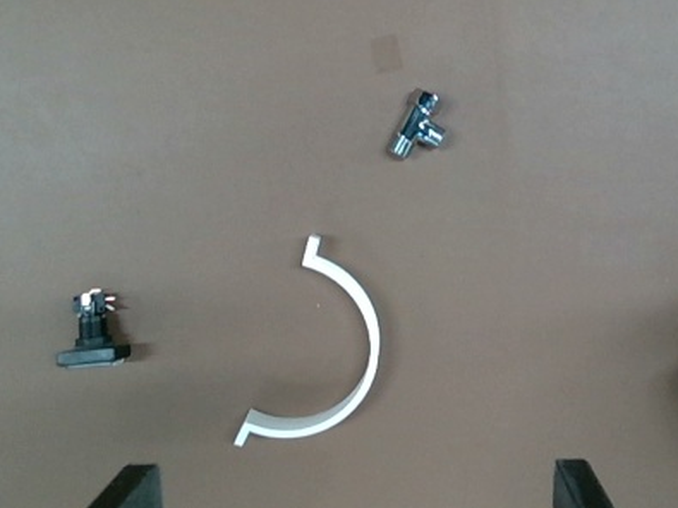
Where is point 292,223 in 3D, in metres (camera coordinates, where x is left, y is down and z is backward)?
(0.039, -0.026, -0.583)

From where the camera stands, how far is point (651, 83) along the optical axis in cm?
53.8

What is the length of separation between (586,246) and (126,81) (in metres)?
0.420

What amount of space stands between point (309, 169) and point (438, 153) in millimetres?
111

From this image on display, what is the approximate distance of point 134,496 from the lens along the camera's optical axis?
0.143m

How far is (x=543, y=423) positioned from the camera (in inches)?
23.25

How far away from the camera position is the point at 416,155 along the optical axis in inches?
22.23

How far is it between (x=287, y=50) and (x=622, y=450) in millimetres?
462

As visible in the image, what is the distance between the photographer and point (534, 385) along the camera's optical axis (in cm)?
58.6

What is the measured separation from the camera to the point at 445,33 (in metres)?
0.547

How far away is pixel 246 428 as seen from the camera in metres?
0.598

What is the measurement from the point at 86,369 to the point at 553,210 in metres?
0.435

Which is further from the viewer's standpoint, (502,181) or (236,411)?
(236,411)

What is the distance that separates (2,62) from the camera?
58.3 cm

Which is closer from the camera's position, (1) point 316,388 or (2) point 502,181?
(2) point 502,181

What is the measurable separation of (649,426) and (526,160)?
26.7cm

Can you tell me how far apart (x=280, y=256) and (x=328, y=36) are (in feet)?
0.630

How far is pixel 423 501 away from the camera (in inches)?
24.04

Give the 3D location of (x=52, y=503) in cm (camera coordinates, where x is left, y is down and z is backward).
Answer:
(25.9, 22.7, -63.9)

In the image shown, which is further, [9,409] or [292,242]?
[9,409]

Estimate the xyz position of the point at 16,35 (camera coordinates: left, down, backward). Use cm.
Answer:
(27.1, -18.5, -57.8)
